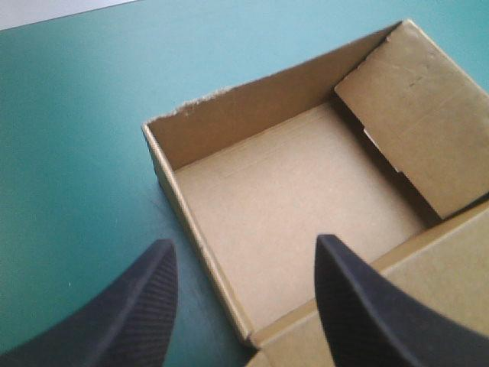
The gap between the jaw tips and the box at 294,154 is about 306 mm.
